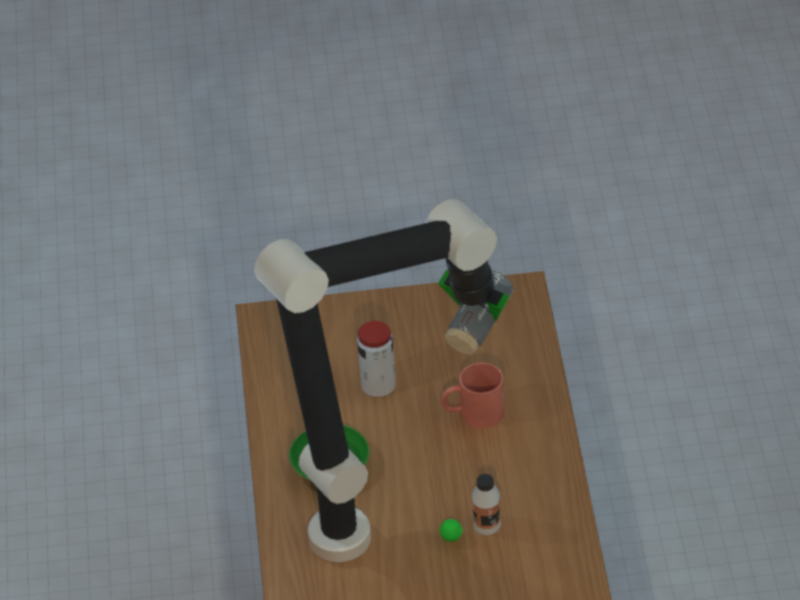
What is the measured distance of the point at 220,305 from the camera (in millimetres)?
6641

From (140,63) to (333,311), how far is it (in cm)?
184.0

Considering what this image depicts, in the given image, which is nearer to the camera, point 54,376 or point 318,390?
point 318,390

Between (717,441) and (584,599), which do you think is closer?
(584,599)

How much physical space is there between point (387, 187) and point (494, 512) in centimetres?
186.7

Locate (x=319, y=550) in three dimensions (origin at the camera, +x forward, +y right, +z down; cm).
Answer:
(514.6, -13.9, 43.2)

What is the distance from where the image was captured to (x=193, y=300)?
6657 mm

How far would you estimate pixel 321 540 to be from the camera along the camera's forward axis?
5144mm

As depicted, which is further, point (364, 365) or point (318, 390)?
point (364, 365)

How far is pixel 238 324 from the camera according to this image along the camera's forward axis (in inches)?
219.97

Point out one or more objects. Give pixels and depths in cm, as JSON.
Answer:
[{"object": "jar", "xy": [376, 358], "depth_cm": 535.8}]

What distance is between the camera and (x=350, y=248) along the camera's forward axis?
4732 millimetres

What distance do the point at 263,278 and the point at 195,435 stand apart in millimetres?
1697

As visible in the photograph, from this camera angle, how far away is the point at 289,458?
208.05 inches

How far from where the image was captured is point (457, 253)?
188.56 inches

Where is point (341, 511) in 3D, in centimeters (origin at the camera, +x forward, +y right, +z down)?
(509.4, -10.0, 36.1)

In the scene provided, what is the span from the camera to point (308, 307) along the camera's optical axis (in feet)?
15.458

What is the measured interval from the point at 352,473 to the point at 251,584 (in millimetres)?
1086
